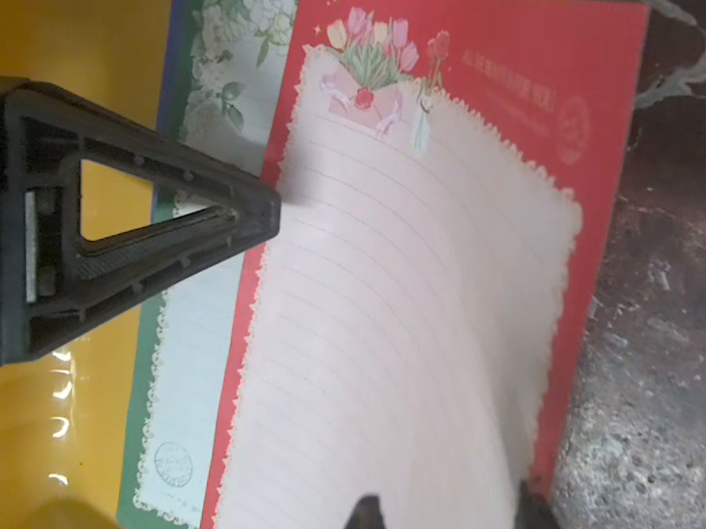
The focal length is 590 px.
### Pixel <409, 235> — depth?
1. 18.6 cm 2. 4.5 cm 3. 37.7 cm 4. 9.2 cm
1. 18.6 cm

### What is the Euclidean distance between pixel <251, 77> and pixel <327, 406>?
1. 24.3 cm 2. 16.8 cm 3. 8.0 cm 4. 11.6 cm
4. 11.6 cm

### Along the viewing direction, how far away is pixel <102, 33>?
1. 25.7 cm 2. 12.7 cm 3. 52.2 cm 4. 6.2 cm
1. 25.7 cm

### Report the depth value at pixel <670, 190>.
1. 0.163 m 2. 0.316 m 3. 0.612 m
1. 0.163 m

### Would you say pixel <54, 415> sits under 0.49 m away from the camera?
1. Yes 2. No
1. Yes

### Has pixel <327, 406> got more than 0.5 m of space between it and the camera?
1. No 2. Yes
1. No

